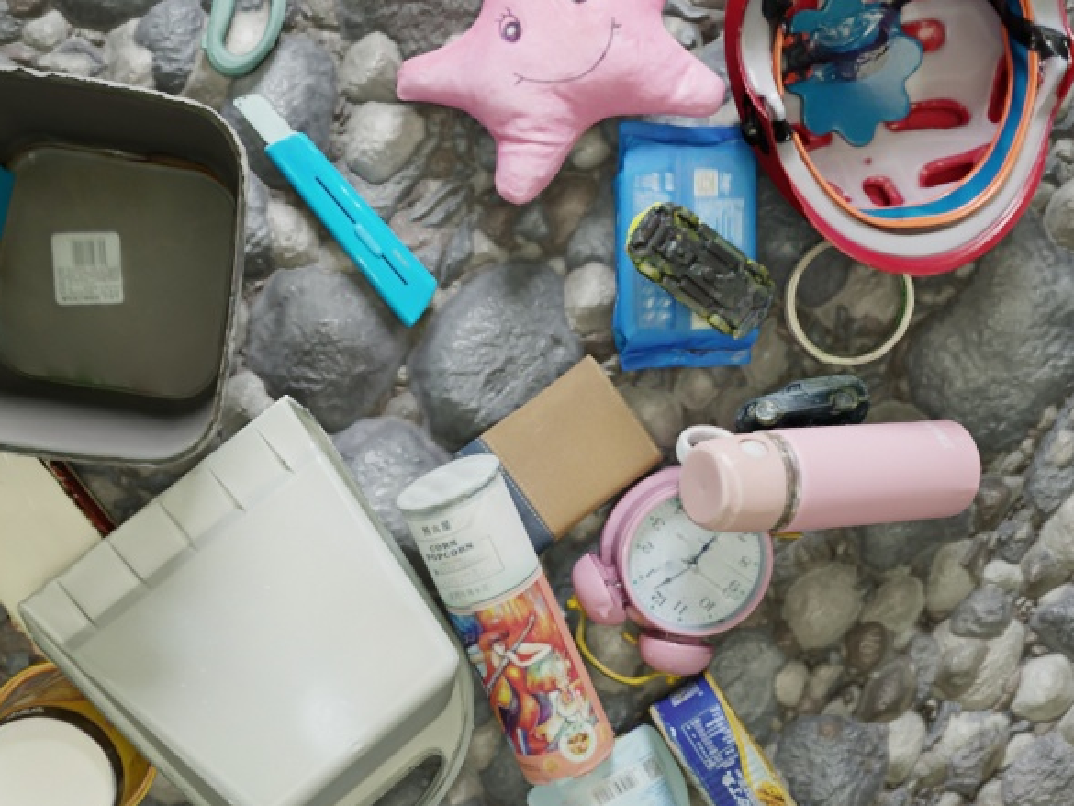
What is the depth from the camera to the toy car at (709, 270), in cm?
104.8
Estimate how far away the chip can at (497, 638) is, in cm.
110.1
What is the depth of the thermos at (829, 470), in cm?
108.7
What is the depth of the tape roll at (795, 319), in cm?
112.0
